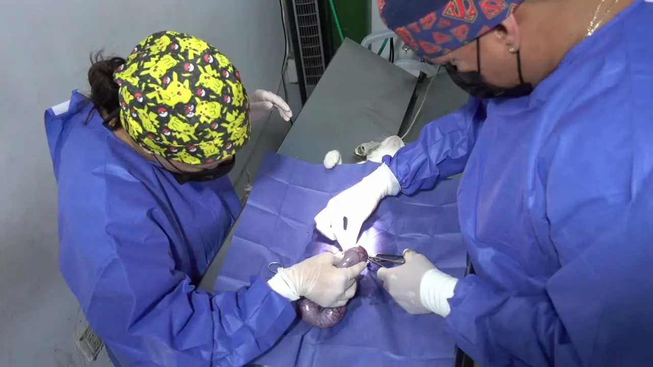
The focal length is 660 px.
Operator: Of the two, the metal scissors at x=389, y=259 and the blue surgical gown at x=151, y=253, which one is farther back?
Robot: the metal scissors
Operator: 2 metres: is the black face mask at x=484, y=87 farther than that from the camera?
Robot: no
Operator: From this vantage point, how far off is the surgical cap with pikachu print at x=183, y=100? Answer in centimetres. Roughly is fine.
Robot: 104 centimetres
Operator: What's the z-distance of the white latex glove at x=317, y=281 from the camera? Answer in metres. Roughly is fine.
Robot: 1.17 metres
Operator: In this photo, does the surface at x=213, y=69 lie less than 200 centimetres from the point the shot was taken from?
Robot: yes
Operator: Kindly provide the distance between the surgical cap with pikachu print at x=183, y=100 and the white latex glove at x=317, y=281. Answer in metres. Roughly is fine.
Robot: 0.39 metres
